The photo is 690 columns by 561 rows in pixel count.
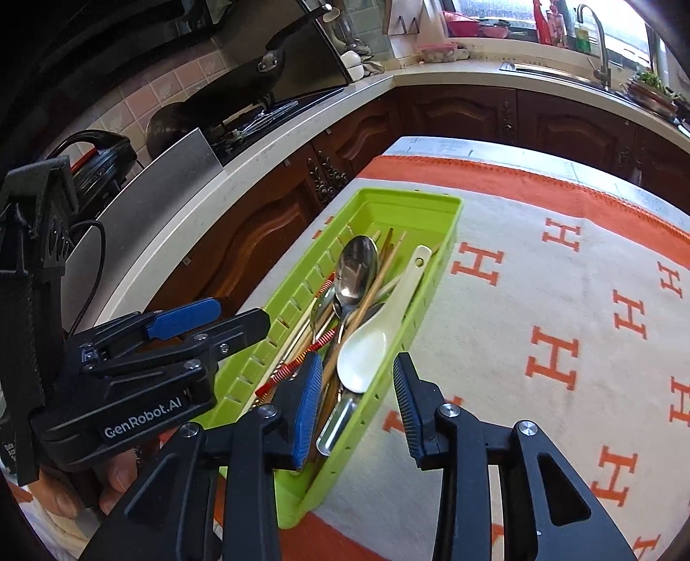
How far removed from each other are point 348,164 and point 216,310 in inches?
19.73

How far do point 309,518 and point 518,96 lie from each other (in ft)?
2.84

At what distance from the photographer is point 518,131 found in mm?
517

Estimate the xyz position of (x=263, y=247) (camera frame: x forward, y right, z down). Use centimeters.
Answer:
(43.7, -16.3, -8.3)

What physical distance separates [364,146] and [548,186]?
457mm

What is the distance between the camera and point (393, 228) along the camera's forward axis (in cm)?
28.9

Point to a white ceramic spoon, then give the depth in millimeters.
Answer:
(367, 353), 194 millimeters

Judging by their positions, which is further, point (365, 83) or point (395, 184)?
point (365, 83)

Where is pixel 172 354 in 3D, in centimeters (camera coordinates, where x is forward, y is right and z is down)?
(8.6, -7.4, 2.4)

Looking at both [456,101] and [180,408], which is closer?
[180,408]

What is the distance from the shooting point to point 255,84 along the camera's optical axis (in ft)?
1.40

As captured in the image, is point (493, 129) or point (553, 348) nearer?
point (553, 348)

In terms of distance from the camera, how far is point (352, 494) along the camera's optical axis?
14.8cm

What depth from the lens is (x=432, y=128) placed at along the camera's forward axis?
662mm

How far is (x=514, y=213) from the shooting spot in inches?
10.19

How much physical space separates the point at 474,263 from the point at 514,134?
0.59 m

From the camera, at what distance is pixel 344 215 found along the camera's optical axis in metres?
0.27

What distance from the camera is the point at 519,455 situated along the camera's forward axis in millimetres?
57
